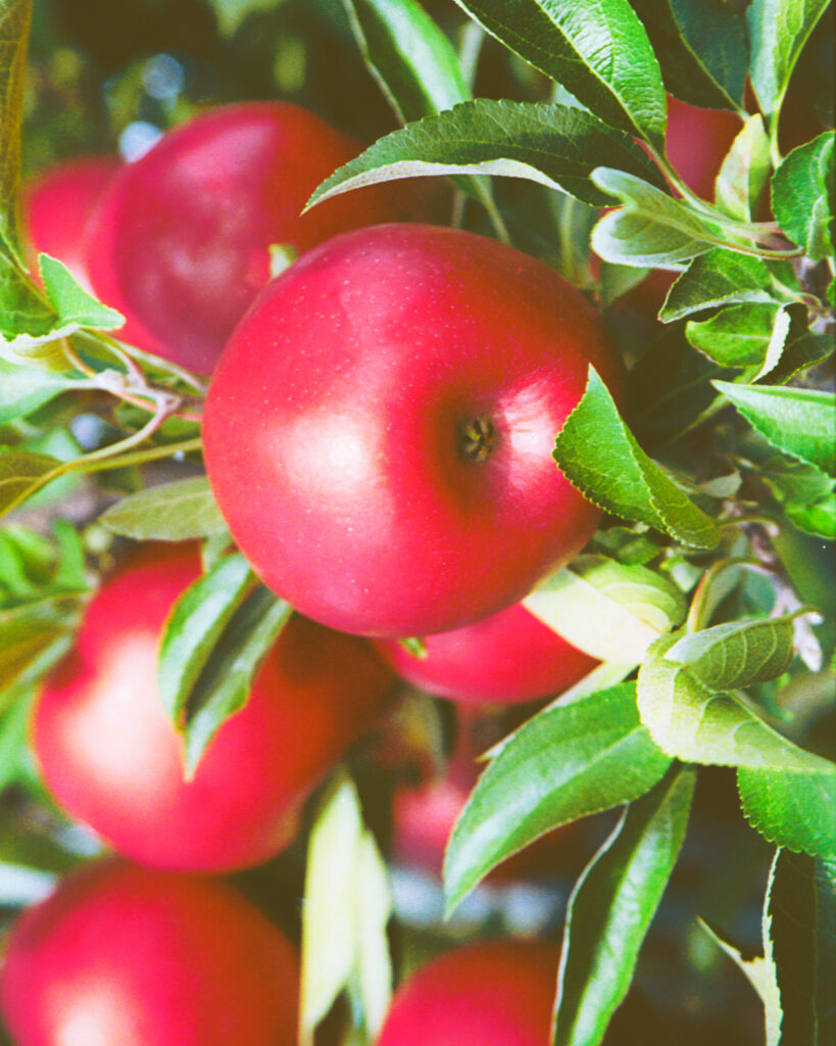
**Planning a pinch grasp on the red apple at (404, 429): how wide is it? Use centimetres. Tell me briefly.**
The red apple at (404, 429) measures 7.8 centimetres across.

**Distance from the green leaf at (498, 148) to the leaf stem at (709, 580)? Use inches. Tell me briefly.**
Straight-line distance, the leaf stem at (709, 580) to the green leaf at (498, 148): 3.8 inches.

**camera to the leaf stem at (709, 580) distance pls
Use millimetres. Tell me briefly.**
The distance from the camera to the leaf stem at (709, 580) is 281 millimetres.

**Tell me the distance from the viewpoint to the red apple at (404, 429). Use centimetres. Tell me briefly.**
The red apple at (404, 429) has a depth from the camera of 25.3 centimetres.

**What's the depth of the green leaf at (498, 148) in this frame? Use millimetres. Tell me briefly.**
The range from the camera to the green leaf at (498, 148) is 249 millimetres.

